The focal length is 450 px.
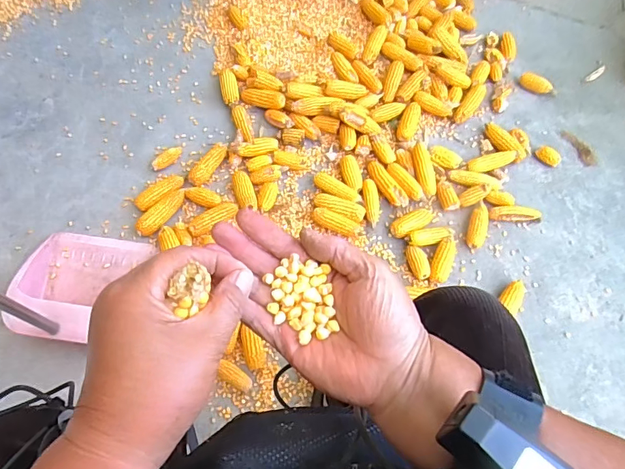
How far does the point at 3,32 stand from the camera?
130.5 cm

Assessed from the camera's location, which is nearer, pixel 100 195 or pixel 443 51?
pixel 100 195

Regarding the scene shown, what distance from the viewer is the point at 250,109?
1226 millimetres

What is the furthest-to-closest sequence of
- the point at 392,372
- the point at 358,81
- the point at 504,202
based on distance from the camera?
the point at 358,81
the point at 504,202
the point at 392,372

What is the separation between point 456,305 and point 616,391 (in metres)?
0.73

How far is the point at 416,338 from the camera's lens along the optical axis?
0.29 meters

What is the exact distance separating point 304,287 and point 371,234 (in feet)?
2.63

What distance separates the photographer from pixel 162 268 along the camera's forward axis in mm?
256

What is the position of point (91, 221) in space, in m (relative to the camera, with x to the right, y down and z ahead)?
(-0.545, -0.033, 1.072)

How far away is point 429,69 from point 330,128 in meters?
0.35

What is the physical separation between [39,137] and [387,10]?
1055 mm

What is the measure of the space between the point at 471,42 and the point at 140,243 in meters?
1.13

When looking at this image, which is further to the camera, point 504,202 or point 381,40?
point 381,40

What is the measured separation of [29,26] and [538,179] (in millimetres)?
1548

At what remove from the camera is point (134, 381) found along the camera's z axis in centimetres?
22.2

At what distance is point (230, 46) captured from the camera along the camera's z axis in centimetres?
130.8

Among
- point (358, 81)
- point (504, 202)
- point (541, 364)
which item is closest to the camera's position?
point (541, 364)

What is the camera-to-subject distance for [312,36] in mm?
1344

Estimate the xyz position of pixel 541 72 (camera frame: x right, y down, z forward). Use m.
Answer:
(0.681, -0.485, 1.361)

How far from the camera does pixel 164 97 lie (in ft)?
4.09

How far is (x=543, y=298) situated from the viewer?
1.07 metres

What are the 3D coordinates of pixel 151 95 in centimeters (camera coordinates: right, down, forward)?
(-45.6, -39.5, 124.4)

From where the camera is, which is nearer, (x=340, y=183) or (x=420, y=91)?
(x=340, y=183)
